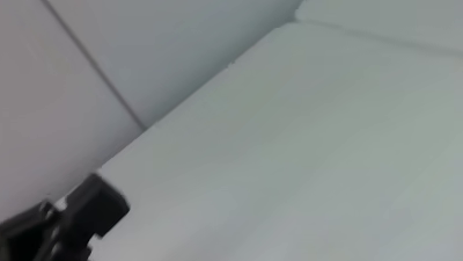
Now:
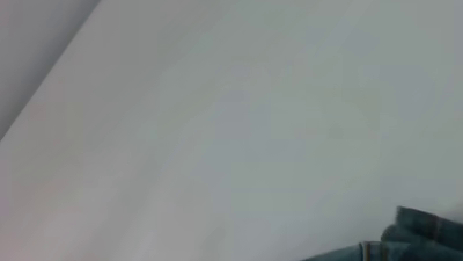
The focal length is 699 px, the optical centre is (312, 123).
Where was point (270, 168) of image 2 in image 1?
[408, 237]
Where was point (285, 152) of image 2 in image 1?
[427, 227]
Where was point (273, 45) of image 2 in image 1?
[438, 123]
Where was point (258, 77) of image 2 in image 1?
[416, 148]
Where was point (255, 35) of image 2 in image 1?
[421, 108]
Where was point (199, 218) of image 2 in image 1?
[326, 260]
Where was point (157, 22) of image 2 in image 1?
[326, 67]
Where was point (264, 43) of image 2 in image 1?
[429, 118]
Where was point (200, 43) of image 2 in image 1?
[364, 99]
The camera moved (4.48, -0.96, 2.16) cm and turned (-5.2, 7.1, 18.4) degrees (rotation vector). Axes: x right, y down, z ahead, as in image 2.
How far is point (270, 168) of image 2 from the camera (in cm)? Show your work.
Match in image 1: (408, 237)
Lens distortion: small
Corrected for the turn = (408, 237) rotated by (5.2, -7.1, -18.4) degrees = (342, 151)
Parallax in x = 342 - 270 = 72 px
Pixels from centre = 342 - 312 = 30 px
Depth = (focal length × move right - pixels from centre × move ahead) / parallax = (699 × 4.48 - 30 × 2.16) / 72 = (3131.52 - 64.8) / 72 = 3066.72 / 72 = 42.6 cm
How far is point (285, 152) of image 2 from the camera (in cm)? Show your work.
Match in image 1: (427, 227)
Lens distortion: small
Corrected for the turn = (427, 227) rotated by (5.2, -7.1, -18.4) degrees = (357, 136)
Parallax in x = 357 - 285 = 72 px
Pixels from centre = 357 - 312 = 45 px
Depth = (focal length × move right - pixels from centre × move ahead) / parallax = (699 × 4.48 - 45 × 2.16) / 72 = (3131.52 - 97.2) / 72 = 3034.32 / 72 = 42.1 cm
